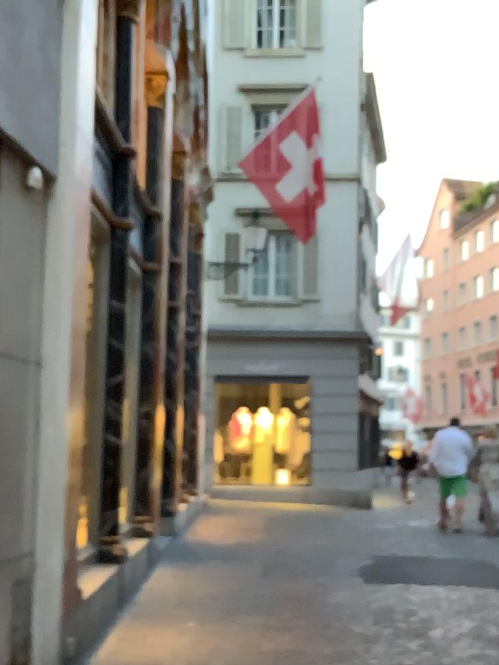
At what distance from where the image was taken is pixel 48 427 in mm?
4488

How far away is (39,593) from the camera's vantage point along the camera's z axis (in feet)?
14.7

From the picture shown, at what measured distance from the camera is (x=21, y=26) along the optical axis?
14.3 feet

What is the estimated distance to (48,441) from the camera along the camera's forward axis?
4501 millimetres

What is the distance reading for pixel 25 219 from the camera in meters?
4.38

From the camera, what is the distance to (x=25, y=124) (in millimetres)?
4401
